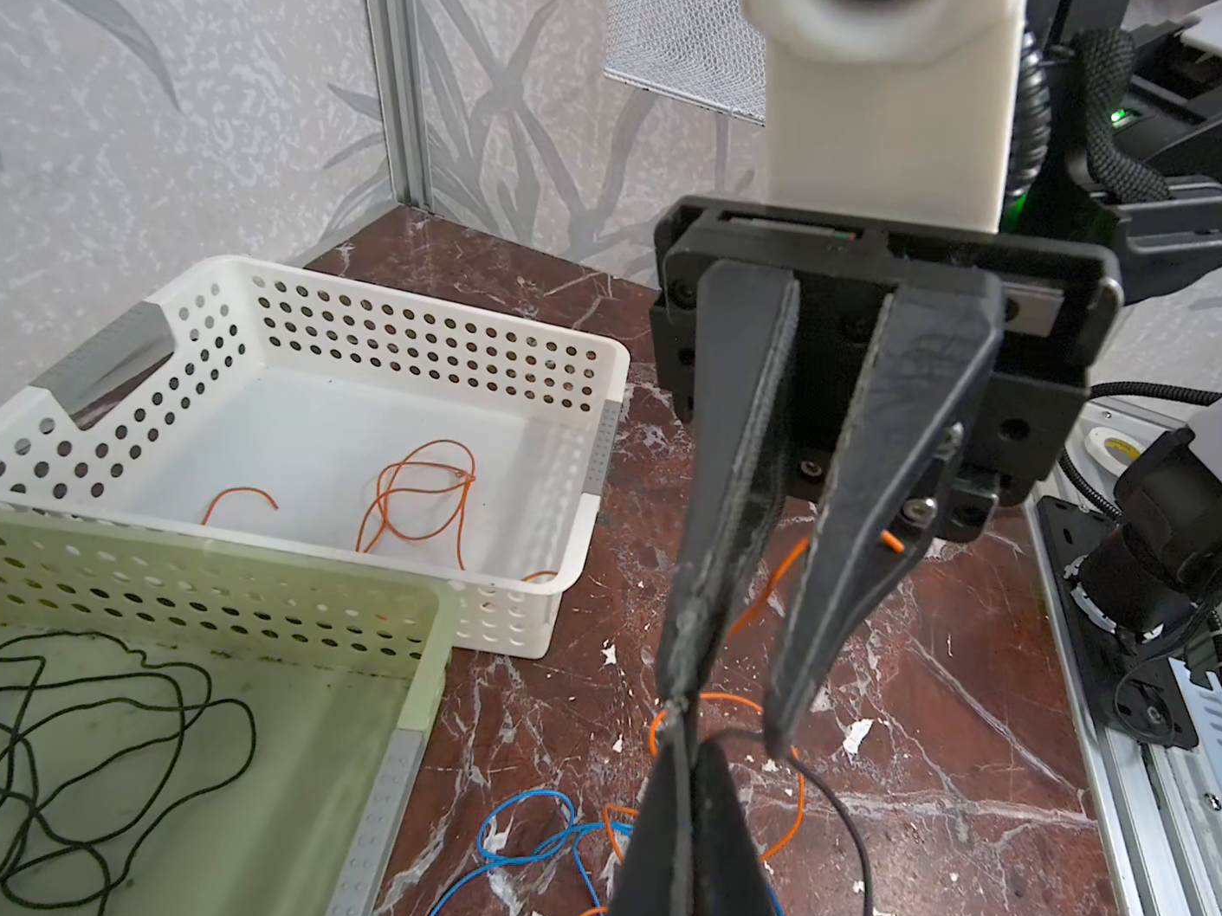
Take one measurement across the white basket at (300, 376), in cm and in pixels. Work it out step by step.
Actual size ≈ 30.0 cm
Edge pixels: (50, 371), (598, 508)
Size in the image = √((598 − 50)² + (508 − 371)²) = 565 px
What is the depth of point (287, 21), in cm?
51.6
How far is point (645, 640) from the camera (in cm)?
36.9
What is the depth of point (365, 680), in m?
0.317
